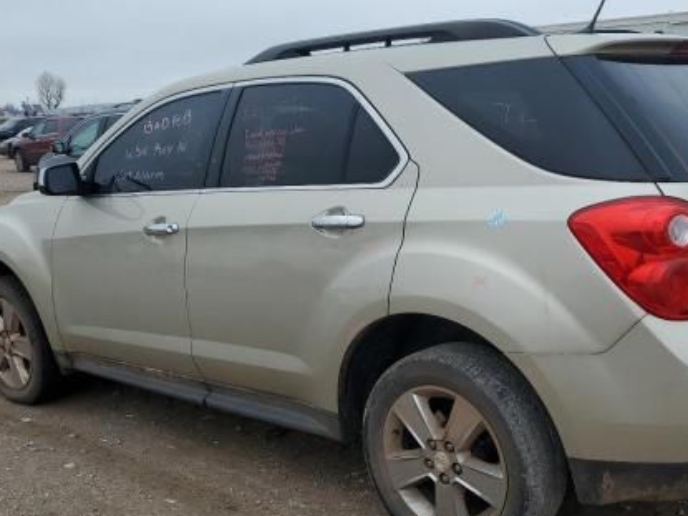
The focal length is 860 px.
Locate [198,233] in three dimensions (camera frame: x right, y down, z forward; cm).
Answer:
(-61, -10, 367)

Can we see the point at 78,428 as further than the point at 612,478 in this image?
Yes

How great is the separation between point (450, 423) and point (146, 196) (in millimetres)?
1904

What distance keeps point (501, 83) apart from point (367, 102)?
0.55 meters

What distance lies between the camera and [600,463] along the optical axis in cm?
254

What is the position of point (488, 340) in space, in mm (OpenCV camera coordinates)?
(457, 262, 2688)

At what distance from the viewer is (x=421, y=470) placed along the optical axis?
2979 mm

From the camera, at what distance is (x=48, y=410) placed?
494cm

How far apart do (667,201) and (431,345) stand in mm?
996

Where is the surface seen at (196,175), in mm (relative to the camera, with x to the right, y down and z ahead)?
(-641, -361, 3844)

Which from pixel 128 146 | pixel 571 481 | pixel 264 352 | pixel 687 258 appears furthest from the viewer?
pixel 128 146

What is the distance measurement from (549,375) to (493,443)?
1.30 feet

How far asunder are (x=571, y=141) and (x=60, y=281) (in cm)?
285

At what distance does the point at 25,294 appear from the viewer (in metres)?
4.82

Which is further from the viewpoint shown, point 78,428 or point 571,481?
point 78,428

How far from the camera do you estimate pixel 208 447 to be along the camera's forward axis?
427 centimetres

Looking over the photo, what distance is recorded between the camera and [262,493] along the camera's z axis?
3690mm

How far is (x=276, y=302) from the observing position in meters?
3.35

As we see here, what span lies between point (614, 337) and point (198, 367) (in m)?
1.99

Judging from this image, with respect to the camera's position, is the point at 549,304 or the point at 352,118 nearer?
the point at 549,304

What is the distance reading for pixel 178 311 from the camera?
381 centimetres

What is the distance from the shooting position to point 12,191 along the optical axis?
21.7 m

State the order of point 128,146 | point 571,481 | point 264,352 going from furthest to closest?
point 128,146 > point 264,352 > point 571,481
